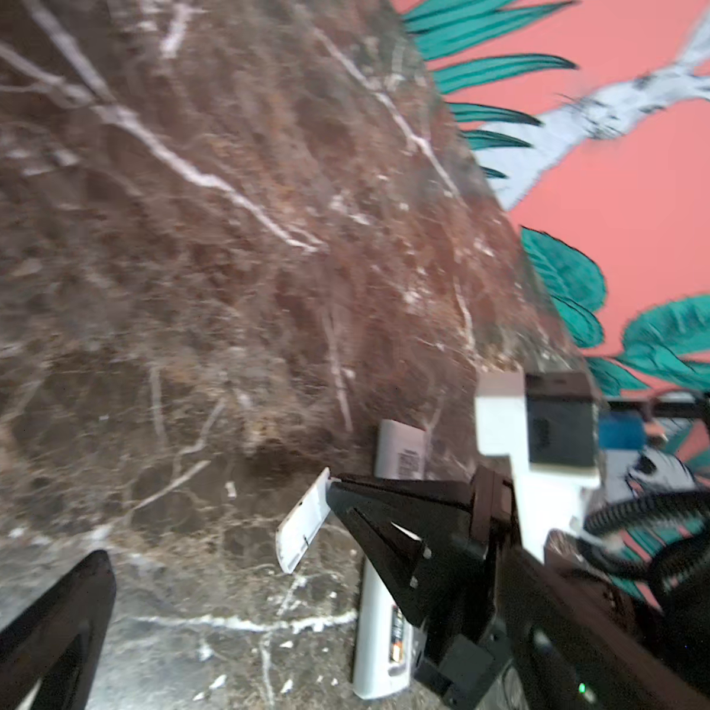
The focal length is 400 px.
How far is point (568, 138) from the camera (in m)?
0.491
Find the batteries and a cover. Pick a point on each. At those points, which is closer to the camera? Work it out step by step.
Batteries: pixel (397, 641), depth ~ 29.7 cm
Cover: pixel (301, 528), depth ~ 21.5 cm
Comparison: 21.5 < 29.7
Closer to the camera: cover
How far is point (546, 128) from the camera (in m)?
0.489
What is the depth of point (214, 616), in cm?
22.3
